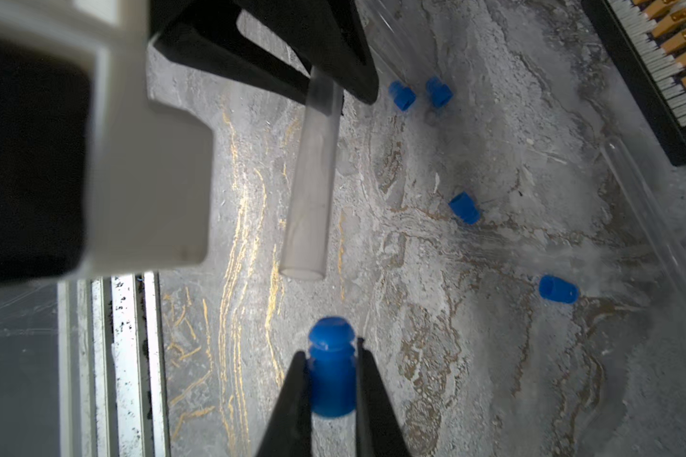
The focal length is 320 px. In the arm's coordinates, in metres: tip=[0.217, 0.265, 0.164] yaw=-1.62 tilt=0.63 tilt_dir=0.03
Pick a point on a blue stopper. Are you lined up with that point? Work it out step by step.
Blue stopper: pixel (332, 377)
Where the gripper would land if it went straight down: (343, 373)
Gap right in the picture ≈ -0.002 m
Gap up in the picture ≈ 0.003 m
Picture right, in the arm's axes = (cos(yaw), sin(yaw)) = (cos(-1.62), sin(-1.62)) = (-0.049, -0.999)
Picture up, in the arm's axes = (-sin(yaw), cos(yaw)) = (0.999, -0.049)
Move = gap right × picture right + gap up × picture up = -0.002 × (-0.049, -0.999) + 0.003 × (0.999, -0.049) = (0.003, 0.002) m
New position = tip + move = (0.217, 0.265) + (0.003, 0.002) = (0.220, 0.267) m
Distance to move = √(0.003² + 0.002²) = 0.004 m
Lined up (within 0.02 m)? 0.004 < 0.02, so yes
